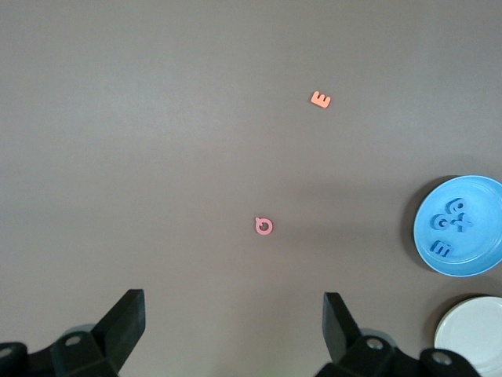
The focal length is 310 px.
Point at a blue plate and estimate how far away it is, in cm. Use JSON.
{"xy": [457, 229], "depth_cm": 58.6}
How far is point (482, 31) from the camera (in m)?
0.54
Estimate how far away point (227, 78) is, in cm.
55.2
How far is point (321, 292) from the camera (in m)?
0.62
